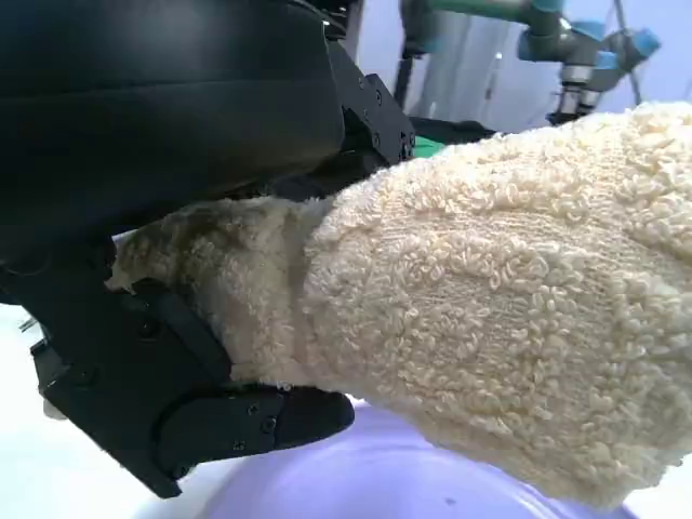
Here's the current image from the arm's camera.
Q1. Is the plate seen at (357, 480) or the spot at pixel (456, 298) the nearer one?
A1. spot at pixel (456, 298)

Q2. Can you tell if the spot at pixel (510, 98) is closer to the camera than the spot at pixel (641, 45)? Write 1 for yes and 0 for no.
A2. 0

Q3. The spot at pixel (72, 441) from the spot at pixel (16, 449), distance in m? Digits only.
A3. 0.023

